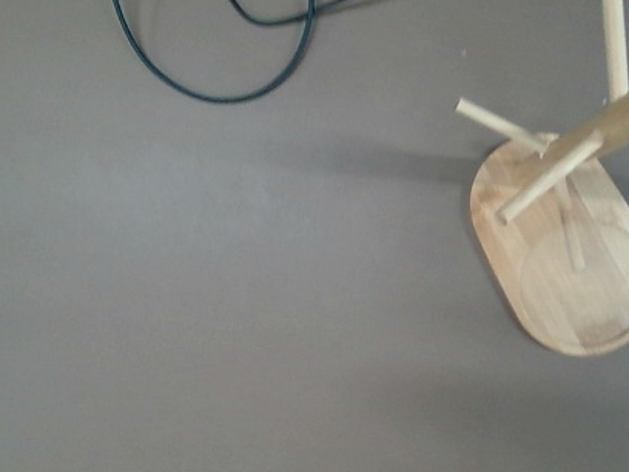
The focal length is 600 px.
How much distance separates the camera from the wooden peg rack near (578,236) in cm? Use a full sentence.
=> The depth of the wooden peg rack near (578,236) is 56.4cm.
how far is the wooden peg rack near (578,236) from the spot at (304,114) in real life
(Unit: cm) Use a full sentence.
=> The vector from the spot at (304,114) to the wooden peg rack near (578,236) has a length of 28.9cm.
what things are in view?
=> a wooden stand with pegs, a dark cable and a grey surface
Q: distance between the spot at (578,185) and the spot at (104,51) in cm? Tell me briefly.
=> Straight-line distance, the spot at (578,185) to the spot at (104,51): 49.1cm.
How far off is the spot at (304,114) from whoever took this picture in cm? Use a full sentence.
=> The distance between the camera and the spot at (304,114) comes out to 60.7cm.
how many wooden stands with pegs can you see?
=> there's just one.
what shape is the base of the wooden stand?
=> it's a long oval with rounded ends.
